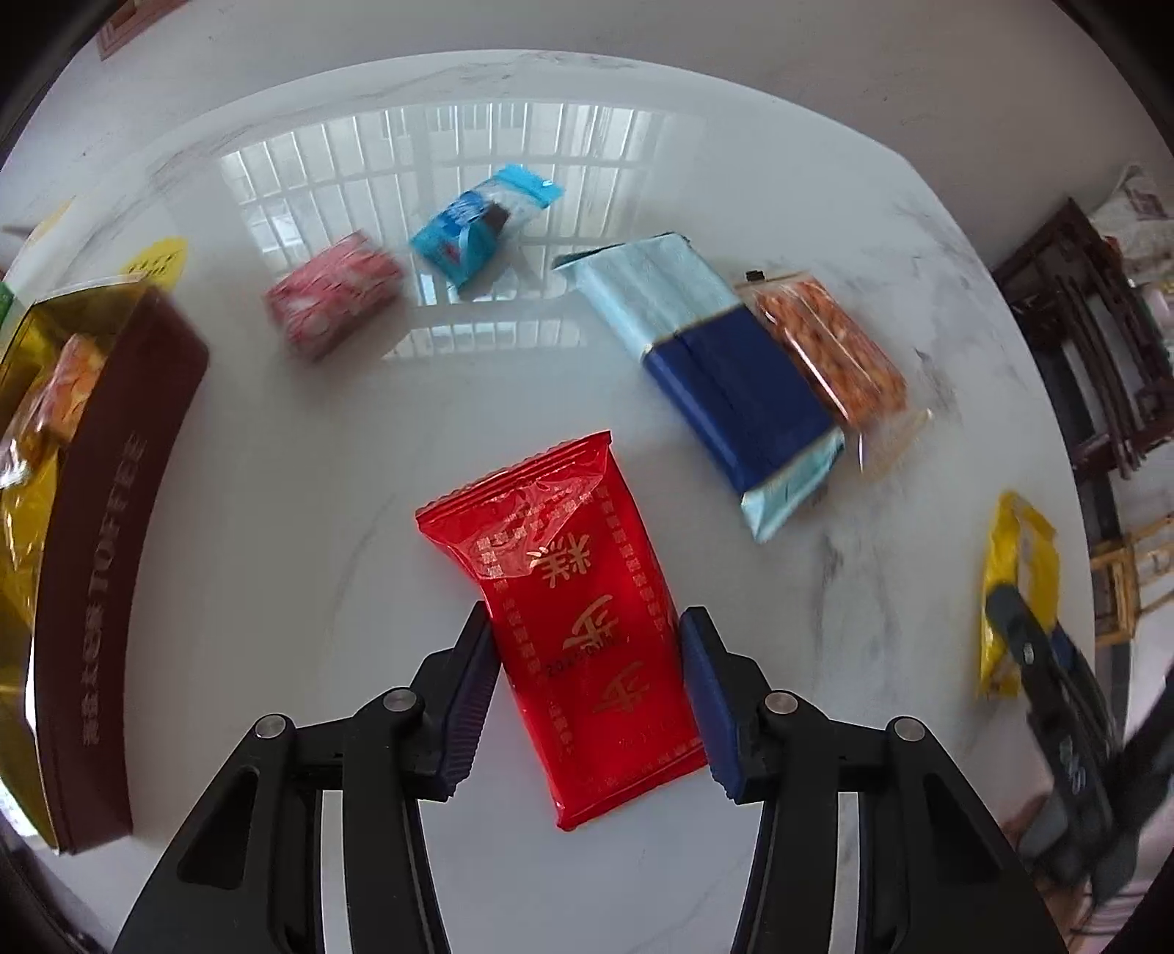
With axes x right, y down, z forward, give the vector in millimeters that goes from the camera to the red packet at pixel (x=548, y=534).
(-9, 9, 105)
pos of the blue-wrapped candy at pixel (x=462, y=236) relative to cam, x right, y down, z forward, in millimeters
(-46, -96, 143)
